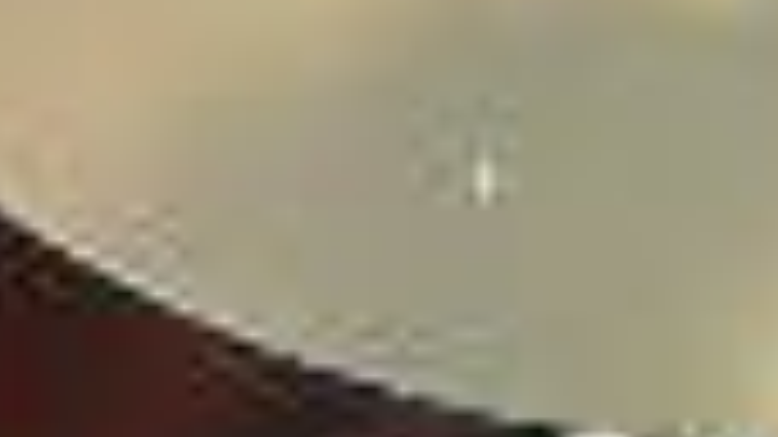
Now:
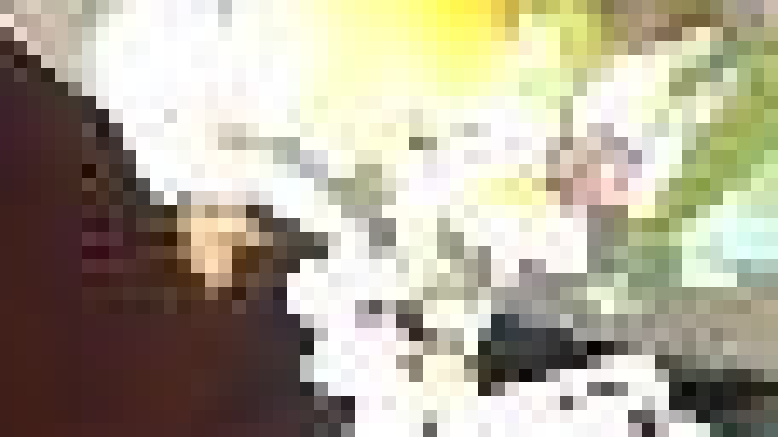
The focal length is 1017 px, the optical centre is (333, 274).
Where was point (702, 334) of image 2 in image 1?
[677, 404]
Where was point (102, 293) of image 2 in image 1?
[72, 376]
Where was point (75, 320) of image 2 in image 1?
[47, 405]
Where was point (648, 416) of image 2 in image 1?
out of view
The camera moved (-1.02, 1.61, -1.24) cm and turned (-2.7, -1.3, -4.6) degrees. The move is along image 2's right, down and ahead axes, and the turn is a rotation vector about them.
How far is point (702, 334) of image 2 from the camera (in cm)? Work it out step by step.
In image 1: (677, 404)
Lens distortion: too large to triangulate
Estimated depth ~ 29.7 cm
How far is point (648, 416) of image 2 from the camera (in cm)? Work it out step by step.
In image 1: out of view, so can't triangulate
Estimated depth ~ 36.8 cm
